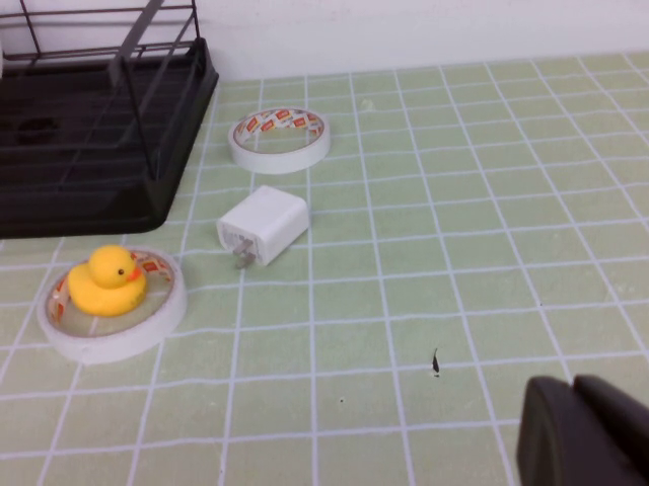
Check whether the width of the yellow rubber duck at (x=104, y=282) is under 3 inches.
yes
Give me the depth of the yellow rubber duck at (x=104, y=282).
Close to 37 centimetres.
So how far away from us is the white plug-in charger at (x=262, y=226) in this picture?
It's about 40 centimetres away.
